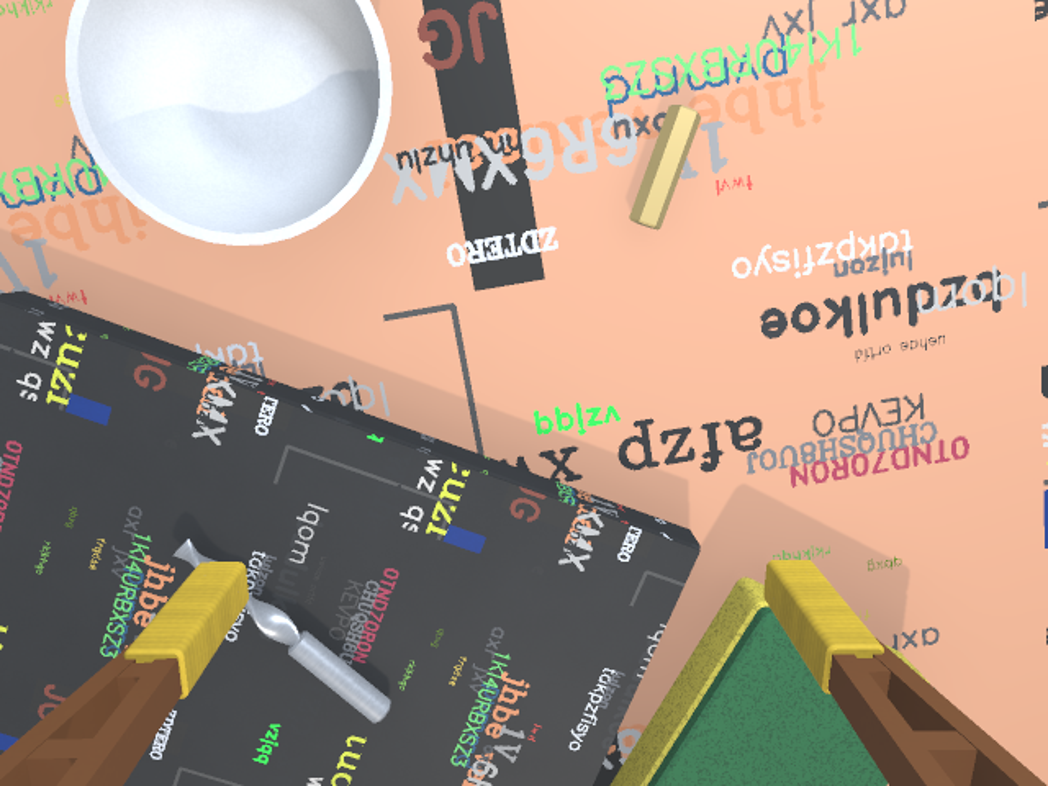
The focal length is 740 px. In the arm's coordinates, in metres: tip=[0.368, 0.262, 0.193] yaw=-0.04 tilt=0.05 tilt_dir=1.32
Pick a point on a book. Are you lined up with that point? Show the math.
Book: at (329, 537)
Where the gripper would land: (504, 433)
Error right in the image ≈ -0.053 m
Error up in the image ≈ -0.028 m
Image right, in the arm's axes = (cos(yaw), sin(yaw)) = (cos(-0.04), sin(-0.04)) = (0.999, -0.040)
Image up, in the arm's axes = (-sin(yaw), cos(yaw)) = (0.040, 0.999)
Move = error right * image right + error up * image up = -0.053 * (0.999, -0.040) + (-0.028) * (0.040, 0.999) = (-0.054, -0.026) m
New position = tip + move = (0.368, 0.262) + (-0.054, -0.026) = (0.314, 0.236) m
Length of the move = sqrt((-0.054)^2 + (-0.026)^2) = 0.060 m
Lined up (within 0.02 m)? 0.060 >= 0.02, so no
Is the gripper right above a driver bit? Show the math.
Driver bit: at (665, 166)
Where the gripper would land: (504, 433)
Error right in the image ≈ 0.046 m
Error up in the image ≈ 0.081 m
Image right, in the arm's axes = (cos(yaw), sin(yaw)) = (cos(-0.04), sin(-0.04)) = (0.999, -0.040)
Image up, in the arm's axes = (-sin(yaw), cos(yaw)) = (0.040, 0.999)
Move = error right * image right + error up * image up = 0.046 * (0.999, -0.040) + 0.081 * (0.040, 0.999) = (0.049, 0.079) m
New position = tip + move = (0.368, 0.262) + (0.049, 0.079) = (0.417, 0.341) m
Length of the move = sqrt(0.049^2 + 0.079^2) = 0.093 m
Lined up (within 0.02 m)? 0.093 >= 0.02, so no
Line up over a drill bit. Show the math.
Drill bit: at (308, 650)
Where the gripper would land: (504, 433)
Error right in the image ≈ -0.059 m
Error up in the image ≈ -0.061 m
Image right, in the arm's axes = (cos(yaw), sin(yaw)) = (cos(-0.04), sin(-0.04)) = (0.999, -0.040)
Image up, in the arm's axes = (-sin(yaw), cos(yaw)) = (0.040, 0.999)
Move = error right * image right + error up * image up = -0.059 * (0.999, -0.040) + (-0.061) * (0.040, 0.999) = (-0.061, -0.059) m
New position = tip + move = (0.368, 0.262) + (-0.061, -0.059) = (0.307, 0.203) m
Length of the move = sqrt((-0.061)^2 + (-0.059)^2) = 0.085 m
Lined up to begin with (within 0.02 m)? 0.085 >= 0.02, so no
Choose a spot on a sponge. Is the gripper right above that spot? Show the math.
Sponge: at (749, 713)
Where the gripper would land: (504, 433)
Error right in the image ≈ 0.075 m
Error up in the image ≈ -0.082 m
Image right, in the arm's axes = (cos(yaw), sin(yaw)) = (cos(-0.04), sin(-0.04)) = (0.999, -0.040)
Image up, in the arm's axes = (-sin(yaw), cos(yaw)) = (0.040, 0.999)
Move = error right * image right + error up * image up = 0.075 * (0.999, -0.040) + (-0.082) * (0.040, 0.999) = (0.072, -0.085) m
New position = tip + move = (0.368, 0.262) + (0.072, -0.085) = (0.440, 0.177) m
Length of the move = sqrt(0.072^2 + (-0.085)^2) = 0.111 m
Lined up (within 0.02 m)? 0.111 >= 0.02, so no
